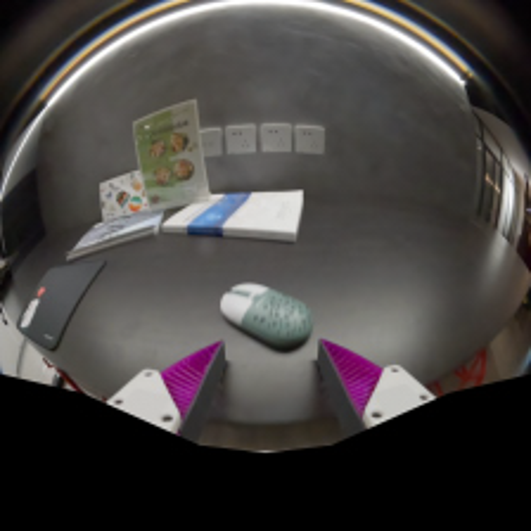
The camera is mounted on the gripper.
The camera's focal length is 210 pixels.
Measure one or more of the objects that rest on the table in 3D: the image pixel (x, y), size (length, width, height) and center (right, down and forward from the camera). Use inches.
1. green and white computer mouse: [273, 318]; [4.0, 2.0, 1.2]; [0.0, 2.1, 8.6] in

